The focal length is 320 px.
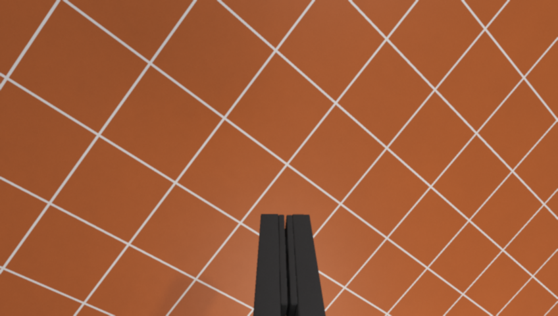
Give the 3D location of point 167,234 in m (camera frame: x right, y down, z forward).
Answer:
(-0.071, 0.049, 0.205)

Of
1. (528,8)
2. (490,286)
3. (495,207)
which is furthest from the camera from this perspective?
(490,286)

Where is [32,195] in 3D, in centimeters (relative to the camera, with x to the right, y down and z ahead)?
(-13.9, 2.1, 18.2)

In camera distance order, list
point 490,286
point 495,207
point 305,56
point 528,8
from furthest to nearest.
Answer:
1. point 490,286
2. point 495,207
3. point 528,8
4. point 305,56

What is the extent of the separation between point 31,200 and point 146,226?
6.3cm

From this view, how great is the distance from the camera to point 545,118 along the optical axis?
241mm

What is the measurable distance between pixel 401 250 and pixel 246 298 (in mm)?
122

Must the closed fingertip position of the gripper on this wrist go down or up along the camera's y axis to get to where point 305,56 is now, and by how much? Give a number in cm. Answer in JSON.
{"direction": "up", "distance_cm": 9.2}

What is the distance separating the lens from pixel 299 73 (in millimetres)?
194

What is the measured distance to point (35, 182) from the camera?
7.12 inches

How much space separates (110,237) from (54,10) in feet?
0.420

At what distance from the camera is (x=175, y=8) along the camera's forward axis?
17.1 cm

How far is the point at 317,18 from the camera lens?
0.616 feet

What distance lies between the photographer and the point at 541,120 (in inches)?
9.49

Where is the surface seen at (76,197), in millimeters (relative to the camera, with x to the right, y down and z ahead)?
(-118, 23, 187)

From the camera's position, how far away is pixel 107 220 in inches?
7.67

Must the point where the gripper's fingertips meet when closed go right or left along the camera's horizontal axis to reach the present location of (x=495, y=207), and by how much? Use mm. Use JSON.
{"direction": "right", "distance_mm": 169}

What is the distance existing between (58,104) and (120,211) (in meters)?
0.069

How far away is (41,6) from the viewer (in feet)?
0.522

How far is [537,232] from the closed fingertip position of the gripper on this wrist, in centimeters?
25.4

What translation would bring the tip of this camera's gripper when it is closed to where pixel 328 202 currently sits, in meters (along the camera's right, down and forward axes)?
(0.032, -0.001, 0.081)

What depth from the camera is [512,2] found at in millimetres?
210

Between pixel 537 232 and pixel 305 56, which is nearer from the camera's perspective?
pixel 305 56

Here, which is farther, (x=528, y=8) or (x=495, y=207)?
(x=495, y=207)

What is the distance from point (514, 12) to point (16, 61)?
29.6 centimetres

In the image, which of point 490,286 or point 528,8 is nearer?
point 528,8

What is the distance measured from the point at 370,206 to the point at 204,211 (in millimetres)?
116
